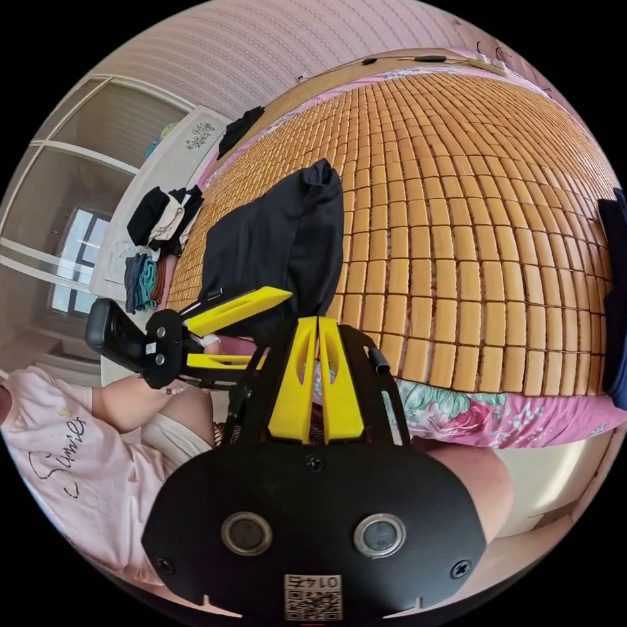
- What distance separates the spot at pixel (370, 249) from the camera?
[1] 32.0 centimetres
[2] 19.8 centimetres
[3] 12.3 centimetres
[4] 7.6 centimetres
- 2
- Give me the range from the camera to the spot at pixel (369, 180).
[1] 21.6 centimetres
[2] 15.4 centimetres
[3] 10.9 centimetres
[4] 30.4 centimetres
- 1
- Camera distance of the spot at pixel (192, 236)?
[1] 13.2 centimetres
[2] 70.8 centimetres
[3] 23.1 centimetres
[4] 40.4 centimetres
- 2
